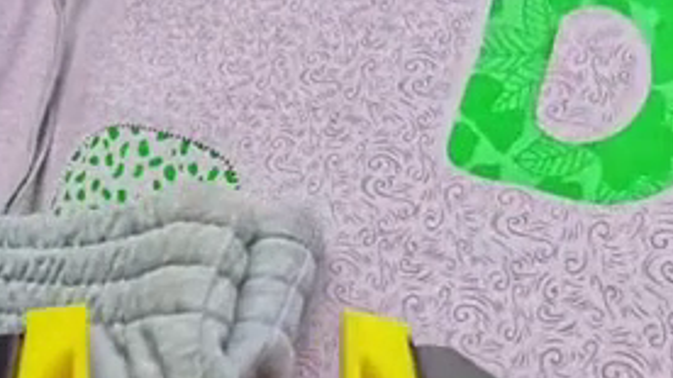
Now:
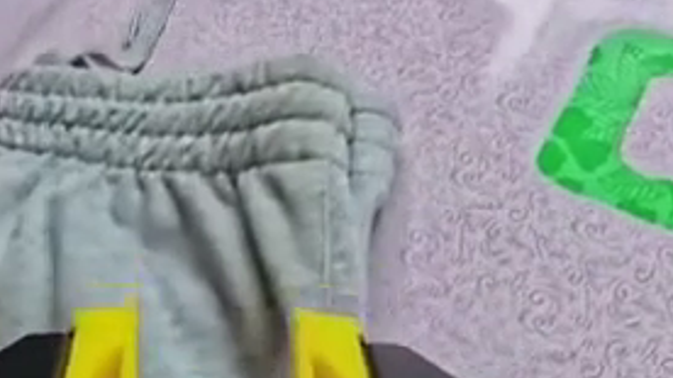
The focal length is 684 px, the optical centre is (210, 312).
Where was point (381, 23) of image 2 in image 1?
[280, 22]
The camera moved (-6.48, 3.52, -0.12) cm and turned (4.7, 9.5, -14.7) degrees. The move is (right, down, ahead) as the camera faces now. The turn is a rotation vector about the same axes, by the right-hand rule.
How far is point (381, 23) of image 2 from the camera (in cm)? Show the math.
Same point in image 1: (280, 22)
Lens distortion: too large to triangulate
Depth: about 27.9 cm
